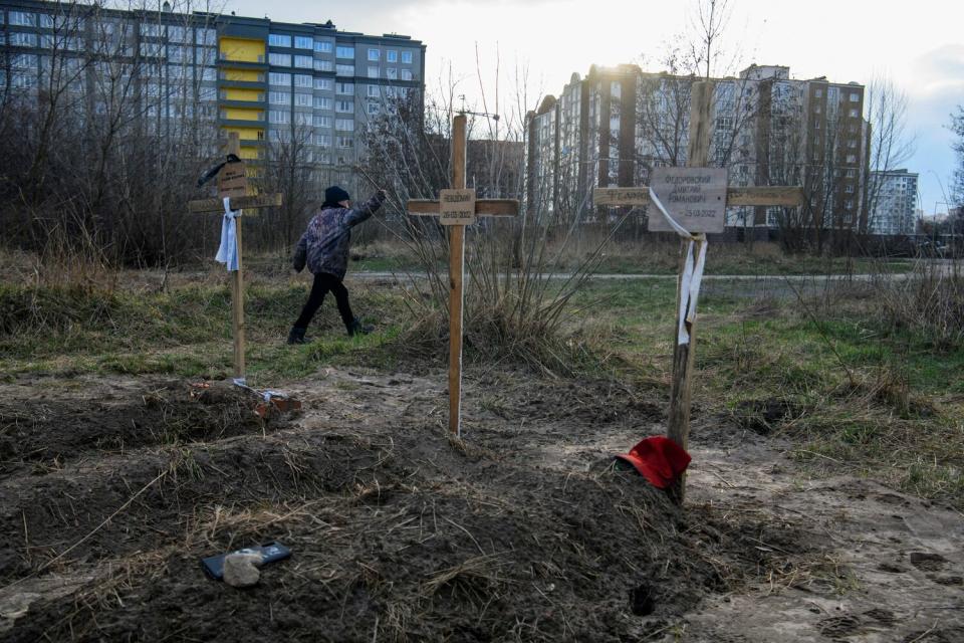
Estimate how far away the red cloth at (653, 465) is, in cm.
367.2
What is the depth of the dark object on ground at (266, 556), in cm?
259.6
